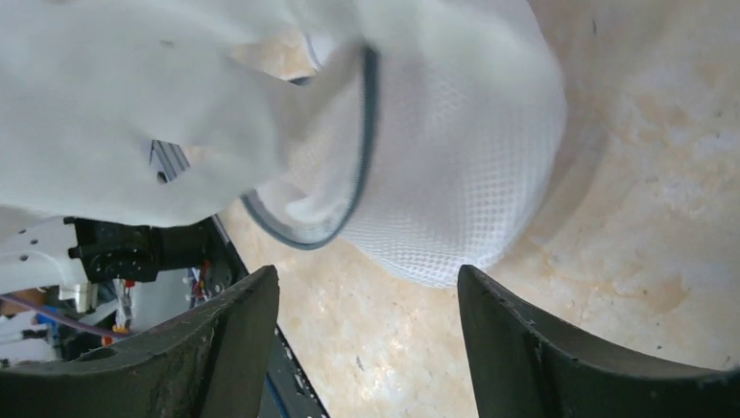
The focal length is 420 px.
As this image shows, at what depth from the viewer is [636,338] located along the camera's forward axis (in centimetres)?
18.3

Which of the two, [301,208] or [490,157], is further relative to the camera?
[301,208]

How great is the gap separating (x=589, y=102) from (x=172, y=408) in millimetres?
205

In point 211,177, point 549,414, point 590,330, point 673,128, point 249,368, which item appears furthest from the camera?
point 590,330

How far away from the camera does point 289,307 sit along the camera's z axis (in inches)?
16.69

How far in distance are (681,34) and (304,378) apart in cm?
39.0

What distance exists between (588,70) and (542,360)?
169mm

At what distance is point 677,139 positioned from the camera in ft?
0.556

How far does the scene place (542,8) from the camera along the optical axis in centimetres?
21.1

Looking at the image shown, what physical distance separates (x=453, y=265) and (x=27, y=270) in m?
0.457

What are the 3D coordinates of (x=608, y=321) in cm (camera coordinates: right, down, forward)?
(11.3, 5.3, 19.2)

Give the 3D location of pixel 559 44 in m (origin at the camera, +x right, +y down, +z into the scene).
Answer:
(0.094, -0.082, 0.205)

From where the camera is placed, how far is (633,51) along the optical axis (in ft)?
0.592

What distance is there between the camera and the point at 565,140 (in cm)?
20.5

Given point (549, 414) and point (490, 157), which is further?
point (490, 157)

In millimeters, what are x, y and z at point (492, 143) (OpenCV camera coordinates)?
(54, -29, 181)

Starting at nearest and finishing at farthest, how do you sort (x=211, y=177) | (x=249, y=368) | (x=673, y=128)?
(x=249, y=368) → (x=211, y=177) → (x=673, y=128)

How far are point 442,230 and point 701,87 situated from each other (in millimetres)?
122

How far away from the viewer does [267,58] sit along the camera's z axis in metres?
0.435

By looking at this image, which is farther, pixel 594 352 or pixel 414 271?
pixel 414 271

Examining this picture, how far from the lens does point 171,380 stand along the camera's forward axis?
0.070m

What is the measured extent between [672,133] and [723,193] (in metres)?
0.031

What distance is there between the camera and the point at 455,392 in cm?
26.5
